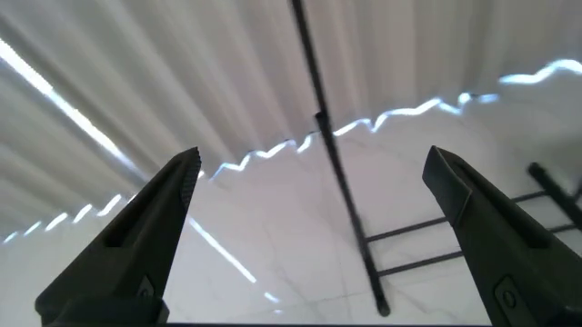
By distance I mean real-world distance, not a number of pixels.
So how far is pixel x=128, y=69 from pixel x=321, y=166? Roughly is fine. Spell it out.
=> three feet
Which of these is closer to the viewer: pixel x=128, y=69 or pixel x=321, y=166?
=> pixel x=128, y=69
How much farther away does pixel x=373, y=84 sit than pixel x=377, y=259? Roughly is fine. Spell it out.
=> one foot
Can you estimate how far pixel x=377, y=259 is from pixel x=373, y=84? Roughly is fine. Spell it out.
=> three feet
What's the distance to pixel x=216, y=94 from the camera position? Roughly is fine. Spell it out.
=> five feet
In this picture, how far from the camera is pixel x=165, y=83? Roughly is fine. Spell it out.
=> four feet
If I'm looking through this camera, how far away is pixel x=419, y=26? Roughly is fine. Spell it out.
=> four feet
